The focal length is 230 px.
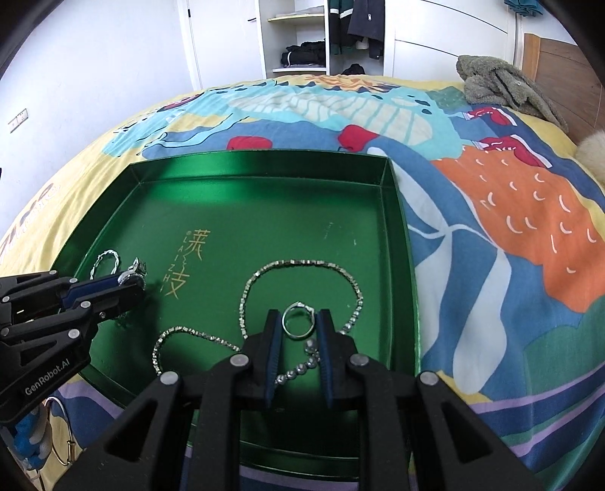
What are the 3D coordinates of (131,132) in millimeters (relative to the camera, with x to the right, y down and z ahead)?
(-471, -343, 455)

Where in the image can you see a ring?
[298, 320]

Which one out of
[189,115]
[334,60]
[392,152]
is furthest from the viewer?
[334,60]

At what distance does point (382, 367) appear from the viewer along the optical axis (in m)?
0.072

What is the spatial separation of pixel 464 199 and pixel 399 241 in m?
0.083

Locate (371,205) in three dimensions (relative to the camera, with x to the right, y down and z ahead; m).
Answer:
(0.060, -0.041, 0.185)

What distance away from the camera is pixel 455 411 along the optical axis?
4.6 cm

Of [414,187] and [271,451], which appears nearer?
[271,451]

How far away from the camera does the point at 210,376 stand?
0.067 m

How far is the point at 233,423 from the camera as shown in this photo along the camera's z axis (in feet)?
0.160

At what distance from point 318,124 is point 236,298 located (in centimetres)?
25.4

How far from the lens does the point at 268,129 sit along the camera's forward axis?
287 mm

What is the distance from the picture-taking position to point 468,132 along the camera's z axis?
0.281m

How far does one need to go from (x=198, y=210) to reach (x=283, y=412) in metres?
0.176

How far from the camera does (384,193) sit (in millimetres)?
185

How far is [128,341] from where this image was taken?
120 millimetres

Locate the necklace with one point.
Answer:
(270, 265)

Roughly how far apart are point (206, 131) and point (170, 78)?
2148 mm

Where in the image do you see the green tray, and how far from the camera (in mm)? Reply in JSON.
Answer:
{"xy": [397, 211], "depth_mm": 144}

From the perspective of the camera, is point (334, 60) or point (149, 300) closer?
point (149, 300)
